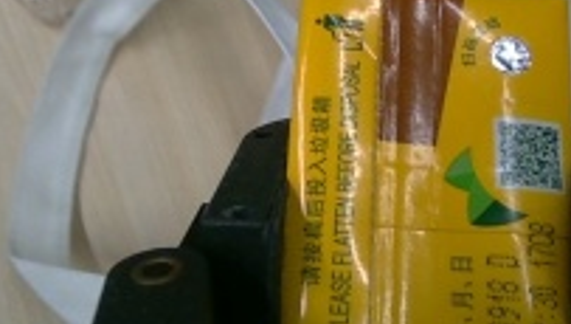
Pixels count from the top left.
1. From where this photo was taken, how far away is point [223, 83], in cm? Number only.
29
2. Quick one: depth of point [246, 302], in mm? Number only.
71
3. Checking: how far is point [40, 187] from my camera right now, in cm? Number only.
27
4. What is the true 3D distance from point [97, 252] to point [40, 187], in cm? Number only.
4
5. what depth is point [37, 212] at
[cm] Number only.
27
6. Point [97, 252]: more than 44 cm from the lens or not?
No.
